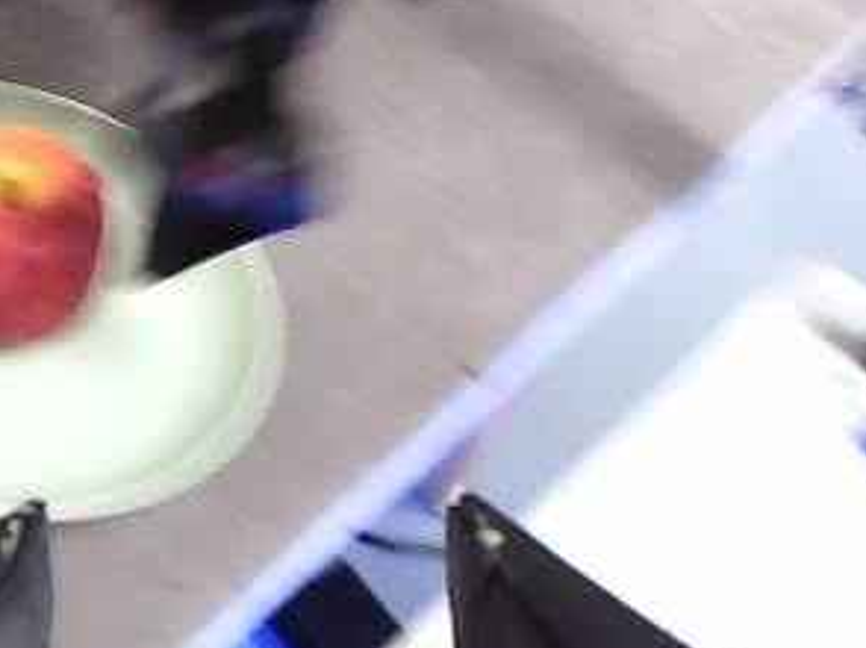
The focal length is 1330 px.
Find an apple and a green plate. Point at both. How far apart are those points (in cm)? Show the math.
Apple: pixel (10, 210), depth ~ 44.6 cm
Green plate: pixel (95, 419), depth ~ 47.5 cm
Difference in the image plane ~ 7.7 cm
Depth difference = 47.5 - 44.6 = 2.9 cm
Distance = sqrt(difference in the image plane**2 + depth difference**2) = sqrt(7.7**2 + 2.9**2) = 8.2 cm
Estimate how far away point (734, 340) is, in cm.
63.0
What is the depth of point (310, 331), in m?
0.55
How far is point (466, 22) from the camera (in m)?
0.73
